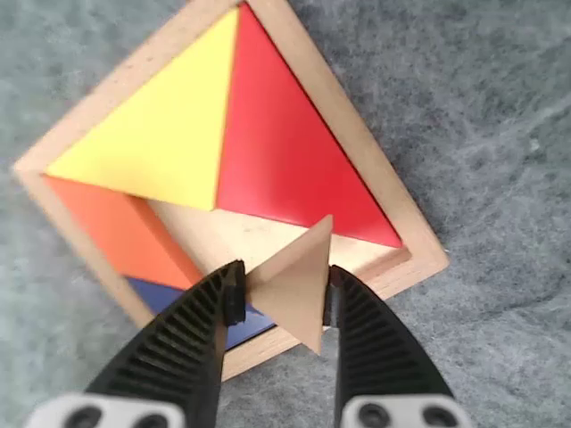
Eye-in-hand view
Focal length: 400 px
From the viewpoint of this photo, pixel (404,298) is 6.2 inches away.
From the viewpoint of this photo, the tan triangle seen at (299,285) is 4.3 inches away.
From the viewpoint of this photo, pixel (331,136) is 5.3 inches away.
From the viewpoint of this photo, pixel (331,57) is 5.3 inches away.
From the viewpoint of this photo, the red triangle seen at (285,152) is 5.4 inches away.
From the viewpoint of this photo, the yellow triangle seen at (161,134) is 5.7 inches away.
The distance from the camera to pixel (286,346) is 6.4 inches.
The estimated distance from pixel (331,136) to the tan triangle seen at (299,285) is 2.1 inches.
